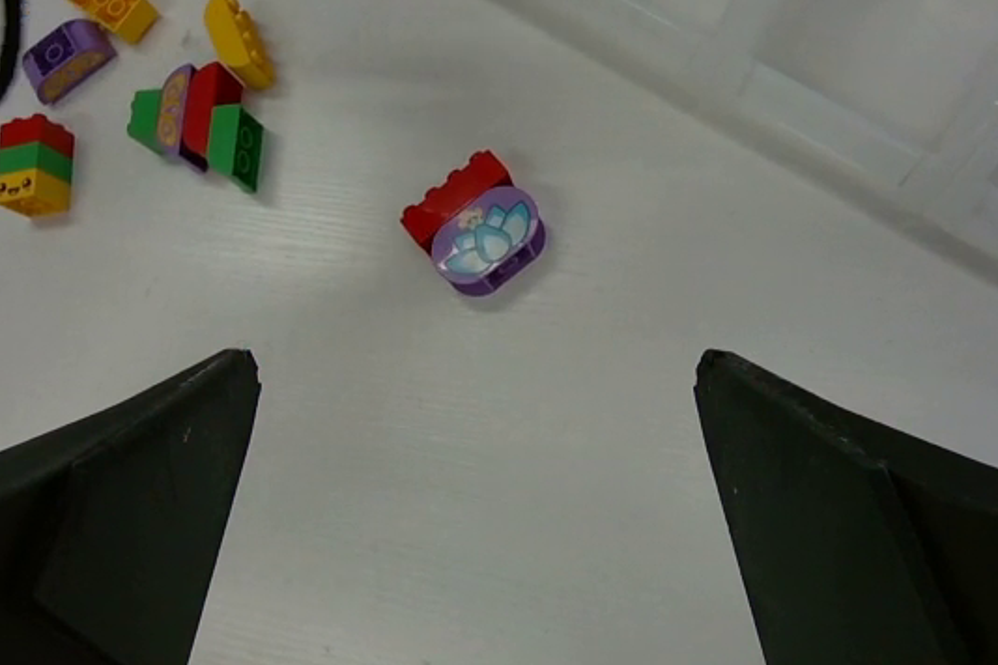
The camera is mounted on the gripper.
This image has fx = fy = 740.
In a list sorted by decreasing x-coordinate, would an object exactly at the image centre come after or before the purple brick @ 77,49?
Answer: before
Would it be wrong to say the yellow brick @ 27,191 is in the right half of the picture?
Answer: yes
